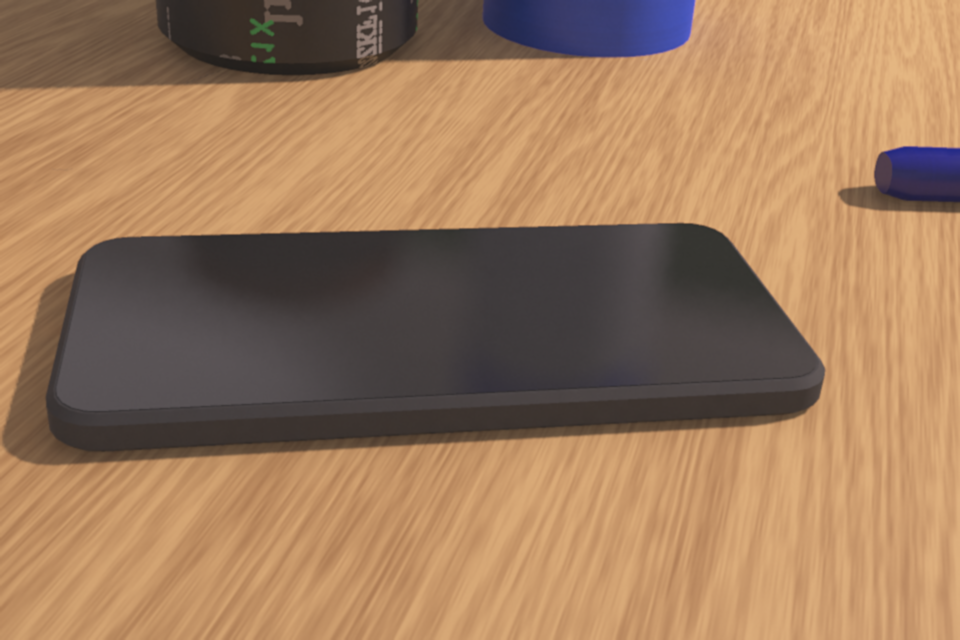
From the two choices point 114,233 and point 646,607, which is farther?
point 114,233

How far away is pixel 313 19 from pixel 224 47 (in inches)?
1.15

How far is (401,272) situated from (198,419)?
0.206 feet

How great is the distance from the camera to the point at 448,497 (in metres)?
0.206

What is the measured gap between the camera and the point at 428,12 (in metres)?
0.448

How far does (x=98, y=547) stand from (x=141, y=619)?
1.8 cm

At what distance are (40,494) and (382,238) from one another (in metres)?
0.097

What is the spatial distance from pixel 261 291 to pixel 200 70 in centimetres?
15.8

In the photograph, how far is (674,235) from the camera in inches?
10.98

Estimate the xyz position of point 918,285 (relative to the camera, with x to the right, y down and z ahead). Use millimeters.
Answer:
(101, -8, 282)

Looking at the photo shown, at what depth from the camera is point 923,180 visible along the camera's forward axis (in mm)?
316

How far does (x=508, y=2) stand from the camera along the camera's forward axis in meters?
0.418

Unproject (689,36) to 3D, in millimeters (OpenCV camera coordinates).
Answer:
(75, -102, 438)

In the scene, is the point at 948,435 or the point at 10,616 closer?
the point at 10,616

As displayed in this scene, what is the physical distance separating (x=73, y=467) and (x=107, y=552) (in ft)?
0.078

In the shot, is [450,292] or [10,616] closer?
[10,616]

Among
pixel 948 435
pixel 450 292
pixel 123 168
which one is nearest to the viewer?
pixel 948 435

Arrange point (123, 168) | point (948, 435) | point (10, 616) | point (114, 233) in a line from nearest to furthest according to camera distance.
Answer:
point (10, 616), point (948, 435), point (114, 233), point (123, 168)

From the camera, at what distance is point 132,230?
0.284 meters

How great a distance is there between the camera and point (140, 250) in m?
0.258

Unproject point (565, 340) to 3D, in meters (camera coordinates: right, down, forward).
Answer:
(0.017, 0.004, 0.236)

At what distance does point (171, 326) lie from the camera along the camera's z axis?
23.2cm

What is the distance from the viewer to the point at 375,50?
0.384 m
